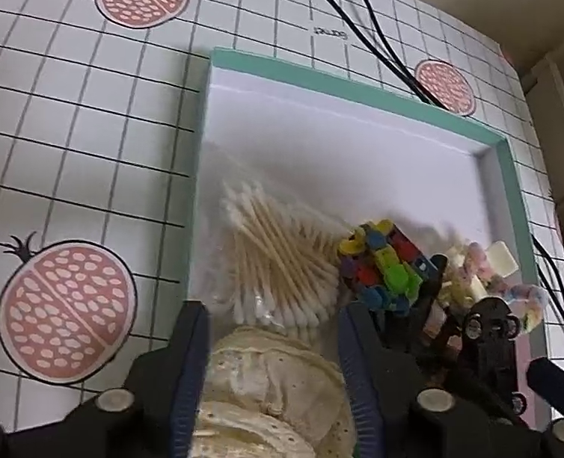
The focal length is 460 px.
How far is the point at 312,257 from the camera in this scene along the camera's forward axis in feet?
0.717

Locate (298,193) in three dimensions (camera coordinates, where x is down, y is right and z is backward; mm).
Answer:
(-20, 9, -258)

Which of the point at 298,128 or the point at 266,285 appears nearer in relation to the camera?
the point at 266,285

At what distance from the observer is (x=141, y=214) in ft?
0.730

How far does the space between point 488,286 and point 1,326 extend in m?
0.258

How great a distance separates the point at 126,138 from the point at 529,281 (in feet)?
0.887

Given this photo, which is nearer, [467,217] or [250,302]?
[250,302]

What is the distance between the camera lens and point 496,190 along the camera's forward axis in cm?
31.9

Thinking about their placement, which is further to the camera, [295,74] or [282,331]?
[295,74]

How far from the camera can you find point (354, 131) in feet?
0.961

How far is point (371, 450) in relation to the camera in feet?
0.260

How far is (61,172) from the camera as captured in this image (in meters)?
0.212

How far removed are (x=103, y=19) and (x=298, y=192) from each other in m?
0.167

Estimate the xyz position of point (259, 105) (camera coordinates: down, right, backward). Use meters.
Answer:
(-0.074, -0.013, -0.270)

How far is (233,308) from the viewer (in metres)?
0.198

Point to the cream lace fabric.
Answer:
[250,438]

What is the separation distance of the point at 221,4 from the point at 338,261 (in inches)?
8.02

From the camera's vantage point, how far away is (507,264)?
0.262 m
